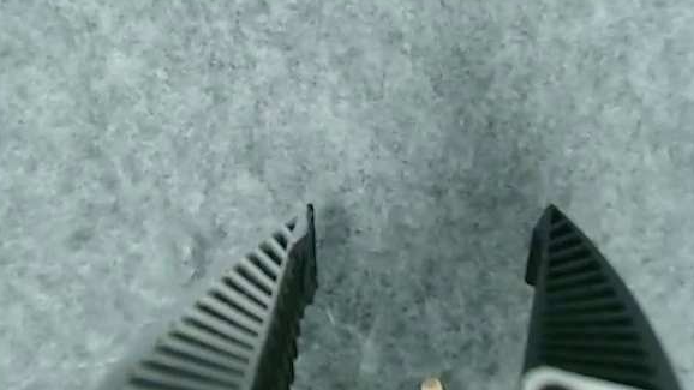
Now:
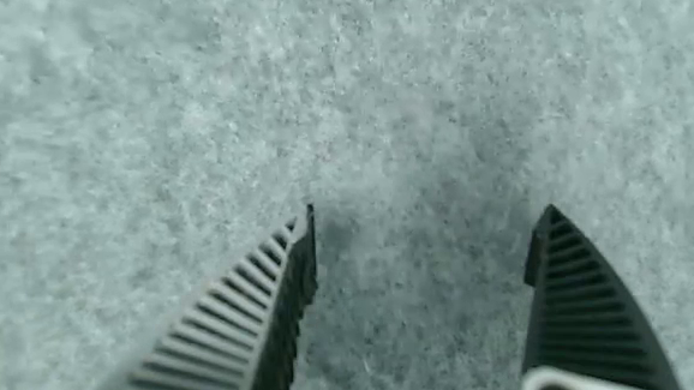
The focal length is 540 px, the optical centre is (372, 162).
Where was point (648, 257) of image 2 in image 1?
[630, 186]
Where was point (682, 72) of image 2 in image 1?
out of view
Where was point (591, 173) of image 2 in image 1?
[561, 100]
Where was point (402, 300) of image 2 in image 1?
[363, 246]
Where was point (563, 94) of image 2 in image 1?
[526, 15]
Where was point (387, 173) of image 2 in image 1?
[336, 114]
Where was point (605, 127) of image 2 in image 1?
[575, 49]
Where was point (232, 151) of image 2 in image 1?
[163, 102]
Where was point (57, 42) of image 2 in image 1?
out of view
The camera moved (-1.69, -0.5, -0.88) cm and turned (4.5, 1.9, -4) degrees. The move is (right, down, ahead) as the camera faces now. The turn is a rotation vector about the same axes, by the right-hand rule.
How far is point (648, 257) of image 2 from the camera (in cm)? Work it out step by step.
In image 1: (630, 186)
Lens distortion: small
With the camera's turn undone = (630, 186) rotated by (-4.5, -1.9, 4) degrees = (607, 245)
Shift in x = 607 - 648 = -41 px
Pixels from centre = 607 - 372 = 235 px
Depth = (focal length · move right - pixels from centre · move ahead) / shift = (540 · (-1.69) - 235 · (-0.88)) / (-41) = (-912.6 - (-206.8)) / (-41) = -705.8 / (-41) = 17.2 cm
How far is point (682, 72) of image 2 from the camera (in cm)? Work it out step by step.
In image 1: out of view, so can't triangulate
Depth by eye ≈ 16.8 cm
